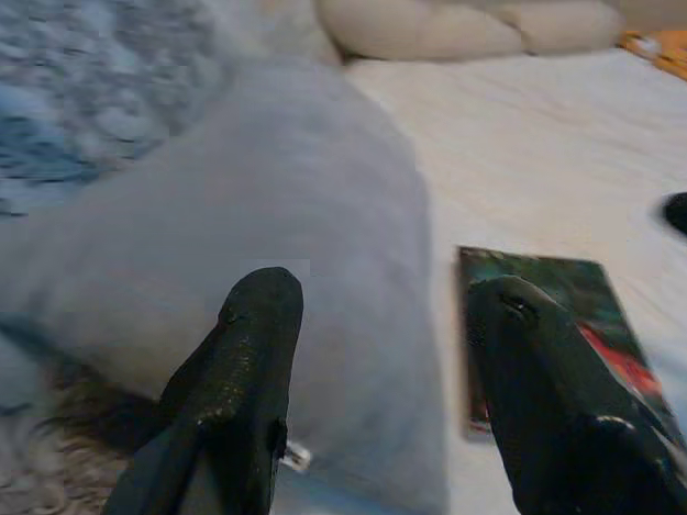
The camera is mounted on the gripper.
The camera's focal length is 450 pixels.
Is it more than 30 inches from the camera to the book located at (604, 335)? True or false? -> False.
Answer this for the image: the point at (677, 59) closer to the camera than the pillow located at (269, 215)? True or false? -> False.
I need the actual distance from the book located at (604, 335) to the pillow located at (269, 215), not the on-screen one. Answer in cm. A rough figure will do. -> About 29 centimeters.
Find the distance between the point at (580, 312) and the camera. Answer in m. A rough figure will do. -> About 0.38 meters.
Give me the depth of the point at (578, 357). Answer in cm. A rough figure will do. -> About 7 centimeters.
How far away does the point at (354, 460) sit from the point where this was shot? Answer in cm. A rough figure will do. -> About 25 centimeters.
